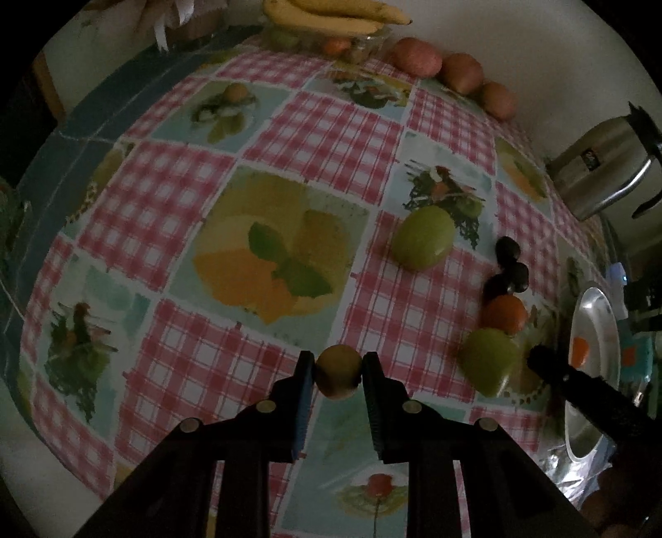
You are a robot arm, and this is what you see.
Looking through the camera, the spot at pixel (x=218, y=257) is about 160 mm away.
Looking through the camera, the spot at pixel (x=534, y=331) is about 198 mm away.
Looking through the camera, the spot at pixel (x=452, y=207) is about 210 mm away.
